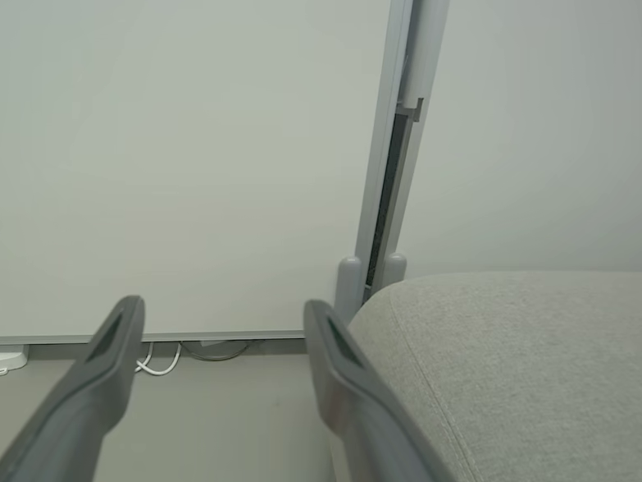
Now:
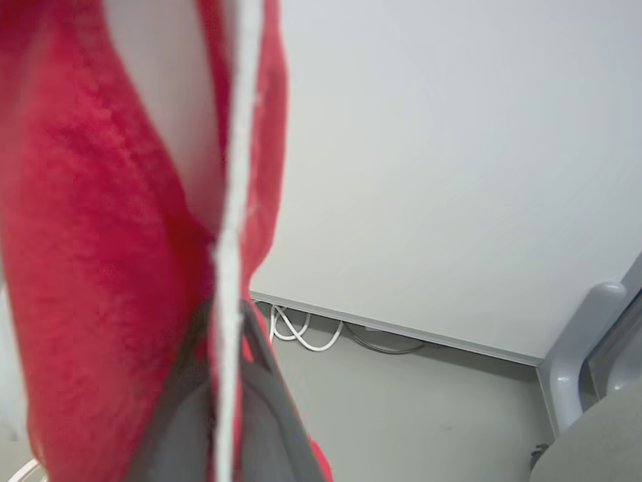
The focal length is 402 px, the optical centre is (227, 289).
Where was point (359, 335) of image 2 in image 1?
[196, 351]
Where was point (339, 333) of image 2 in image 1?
[178, 354]
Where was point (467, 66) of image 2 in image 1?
[200, 119]
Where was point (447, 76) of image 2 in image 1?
[188, 128]
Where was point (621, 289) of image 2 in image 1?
[357, 260]
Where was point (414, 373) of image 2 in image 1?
[245, 369]
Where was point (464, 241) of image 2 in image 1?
[243, 248]
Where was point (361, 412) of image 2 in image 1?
[206, 412]
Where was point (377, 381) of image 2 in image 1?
[216, 384]
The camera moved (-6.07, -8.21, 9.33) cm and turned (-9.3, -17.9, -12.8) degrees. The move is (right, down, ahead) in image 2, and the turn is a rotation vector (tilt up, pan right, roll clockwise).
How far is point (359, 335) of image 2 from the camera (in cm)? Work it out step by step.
Same point in image 1: (196, 351)
Lens distortion: small
With the camera's turn undone = (196, 351) rotated by (9.3, 17.9, 12.8) degrees = (316, 292)
Disparity in x = 316 - 359 = -43 px
Pixels from centre = 316 - 227 = 89 px
Depth = (focal length * move right - pixels from centre * move ahead) / disparity = (402 * (-6.07) - 89 * 9.33) / (-43) = (-2440.14 - 830.37) / (-43) = -3270.51 / (-43) = 76.1 cm
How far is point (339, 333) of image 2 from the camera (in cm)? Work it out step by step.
Same point in image 1: (178, 354)
Lens distortion: small
With the camera's turn undone = (178, 354) rotated by (9.3, 17.9, 12.8) degrees = (298, 290)
Disparity in y = 290 - 333 = -43 px
Pixels from centre = 290 - 289 = 1 px
Depth = (focal length * move down - pixels from centre * move ahead) / disparity = (402 * (-8.21) - 1 * 9.33) / (-43) = (-3300.42 - 9.33) / (-43) = -3309.75 / (-43) = 77.0 cm
